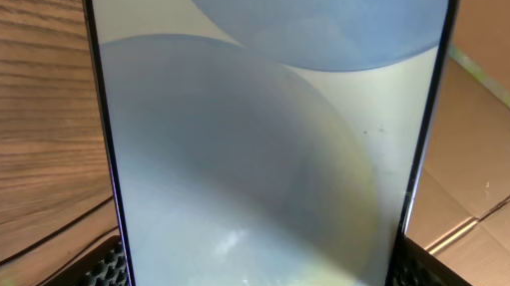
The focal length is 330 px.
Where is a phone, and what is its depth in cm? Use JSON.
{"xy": [267, 60], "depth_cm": 6.5}
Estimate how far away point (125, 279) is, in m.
0.092
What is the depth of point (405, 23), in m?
0.062
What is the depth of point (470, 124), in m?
0.728
